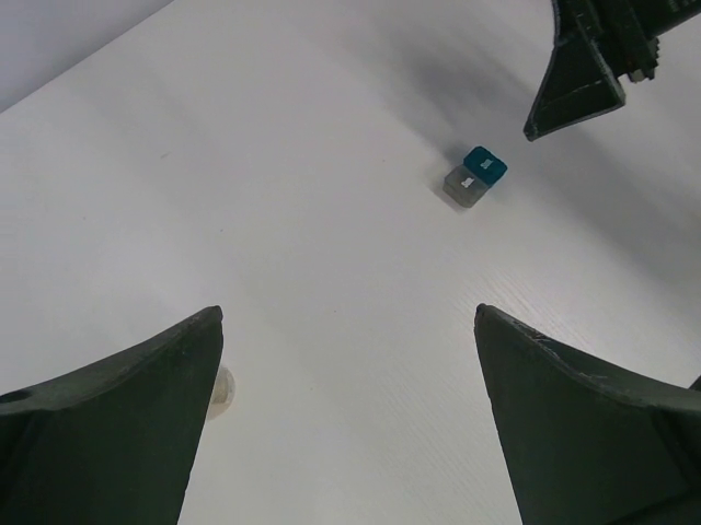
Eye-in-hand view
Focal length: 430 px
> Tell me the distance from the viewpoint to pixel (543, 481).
approx. 9.7 centimetres
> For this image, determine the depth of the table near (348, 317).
approx. 41.3 centimetres
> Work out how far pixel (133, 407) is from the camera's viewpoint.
approx. 9.0 centimetres
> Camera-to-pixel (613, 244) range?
approx. 42.3 centimetres
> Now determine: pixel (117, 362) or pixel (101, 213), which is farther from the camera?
pixel (101, 213)
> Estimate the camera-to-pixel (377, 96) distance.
approx. 47.9 centimetres
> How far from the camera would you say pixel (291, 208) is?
approx. 44.6 centimetres
